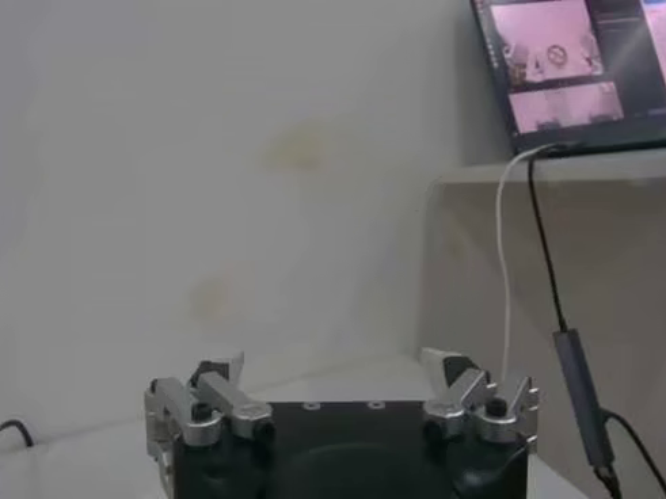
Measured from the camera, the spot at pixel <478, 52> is 73.1cm away.
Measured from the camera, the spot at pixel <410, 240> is 71.0cm away.
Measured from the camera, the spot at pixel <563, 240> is 76.3cm away.
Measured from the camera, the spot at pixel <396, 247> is 70.4cm away.
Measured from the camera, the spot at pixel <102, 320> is 58.0cm away.
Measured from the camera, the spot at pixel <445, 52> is 71.2cm away.
